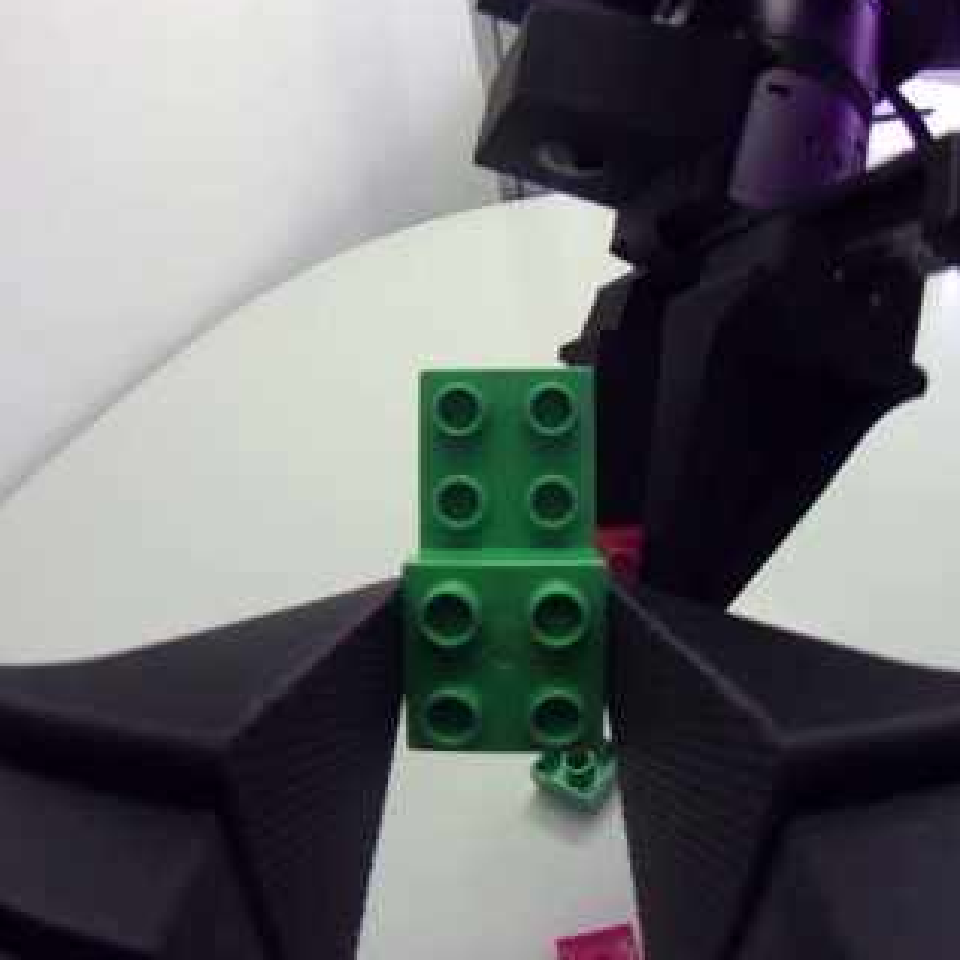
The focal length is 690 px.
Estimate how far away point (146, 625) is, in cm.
39.9
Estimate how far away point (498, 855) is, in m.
0.259
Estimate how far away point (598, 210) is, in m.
0.846
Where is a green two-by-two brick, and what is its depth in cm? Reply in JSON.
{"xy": [507, 567], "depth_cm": 10.7}
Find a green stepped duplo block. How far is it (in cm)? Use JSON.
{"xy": [573, 770], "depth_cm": 27.0}
